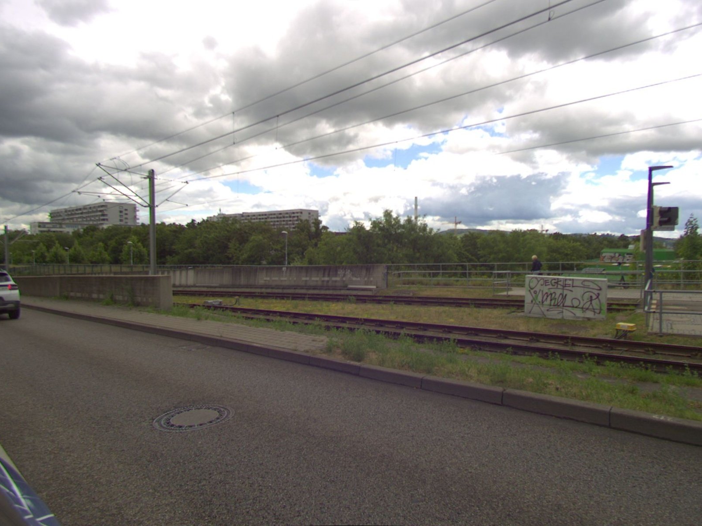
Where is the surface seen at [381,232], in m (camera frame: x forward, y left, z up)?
(33.26, -2.37, 2.27)

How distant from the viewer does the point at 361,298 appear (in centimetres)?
2169

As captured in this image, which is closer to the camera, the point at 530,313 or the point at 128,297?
the point at 530,313

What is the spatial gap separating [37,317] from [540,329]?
1599 cm

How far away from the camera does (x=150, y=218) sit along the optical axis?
26.8m

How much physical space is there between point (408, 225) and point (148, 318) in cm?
2333

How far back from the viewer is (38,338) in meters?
9.95

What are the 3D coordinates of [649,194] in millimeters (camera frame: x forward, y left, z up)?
(12322, -8478, 1895)

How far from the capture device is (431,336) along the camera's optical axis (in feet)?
37.1

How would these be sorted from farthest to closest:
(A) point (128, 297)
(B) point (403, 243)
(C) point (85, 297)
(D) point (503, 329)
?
(B) point (403, 243)
(C) point (85, 297)
(A) point (128, 297)
(D) point (503, 329)

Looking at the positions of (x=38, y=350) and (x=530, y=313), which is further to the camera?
(x=530, y=313)

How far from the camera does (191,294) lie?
3073 centimetres

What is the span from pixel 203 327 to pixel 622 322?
10.7 meters

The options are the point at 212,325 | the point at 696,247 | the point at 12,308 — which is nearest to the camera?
the point at 212,325

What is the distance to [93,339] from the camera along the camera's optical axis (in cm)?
967

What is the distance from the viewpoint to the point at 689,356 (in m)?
8.21

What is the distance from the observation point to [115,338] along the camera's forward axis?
981cm

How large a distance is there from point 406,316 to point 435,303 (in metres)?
3.34

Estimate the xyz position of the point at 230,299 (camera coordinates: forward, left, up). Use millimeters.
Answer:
(25079, 6863, -2011)

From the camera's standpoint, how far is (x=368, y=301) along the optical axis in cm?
1938

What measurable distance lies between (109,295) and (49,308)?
2.47 metres

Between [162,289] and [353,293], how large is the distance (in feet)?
36.2

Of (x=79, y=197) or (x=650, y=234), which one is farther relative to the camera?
(x=79, y=197)
